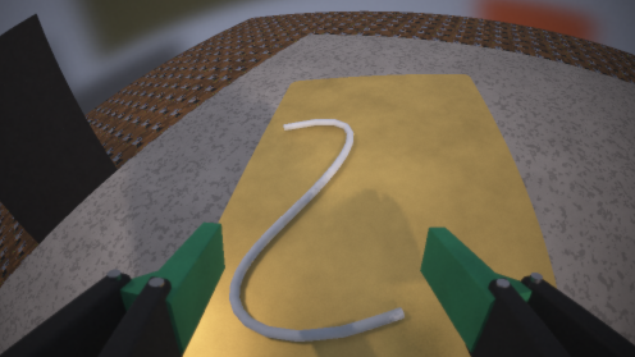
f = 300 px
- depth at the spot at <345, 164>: 0.242m.
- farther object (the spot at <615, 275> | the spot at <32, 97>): The spot at <32, 97>.
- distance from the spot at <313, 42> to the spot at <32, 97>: 1.759m.
